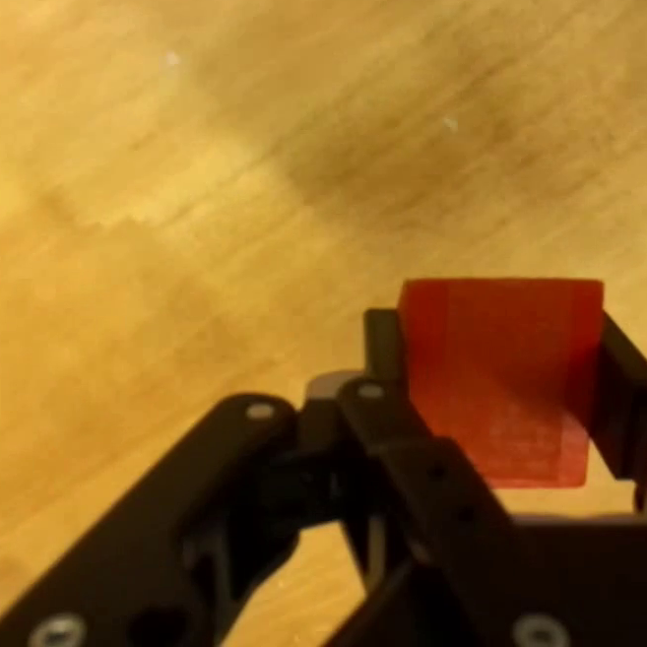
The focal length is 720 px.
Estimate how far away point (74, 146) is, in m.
0.234
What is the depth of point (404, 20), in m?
0.221
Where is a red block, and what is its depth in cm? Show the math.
Location: (501, 335)
Edge pixels: (501, 280), (501, 486)
Apparent size = 486 - 280 = 206 px
Physical size ≈ 4.4 cm
Distance = focal length × physical size / apparent size = 720 × 4.4 / 206 = 15.4 cm
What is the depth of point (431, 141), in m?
0.238
